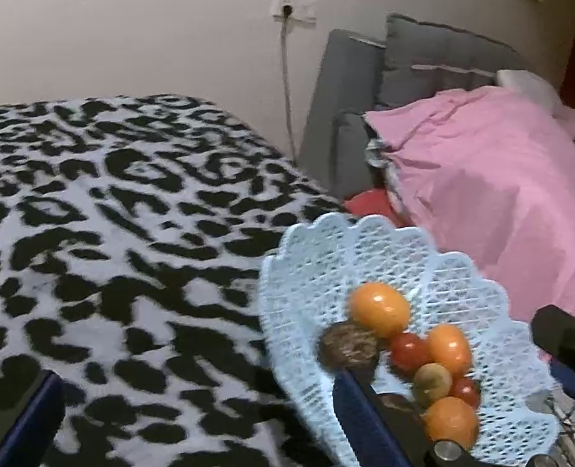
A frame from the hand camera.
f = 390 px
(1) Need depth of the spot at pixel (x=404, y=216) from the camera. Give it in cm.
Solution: It's roughly 121.6 cm from the lens.
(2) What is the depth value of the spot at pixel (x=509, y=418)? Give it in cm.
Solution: The spot at pixel (x=509, y=418) sits about 20.8 cm away.
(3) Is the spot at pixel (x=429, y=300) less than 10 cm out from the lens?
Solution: Nope.
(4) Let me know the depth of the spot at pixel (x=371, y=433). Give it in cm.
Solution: Maybe 8.9 cm.
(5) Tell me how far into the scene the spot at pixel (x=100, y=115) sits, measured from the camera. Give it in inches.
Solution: Its depth is about 16.6 in.
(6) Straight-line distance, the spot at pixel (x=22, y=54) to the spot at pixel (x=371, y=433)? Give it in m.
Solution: My estimate is 1.193 m.
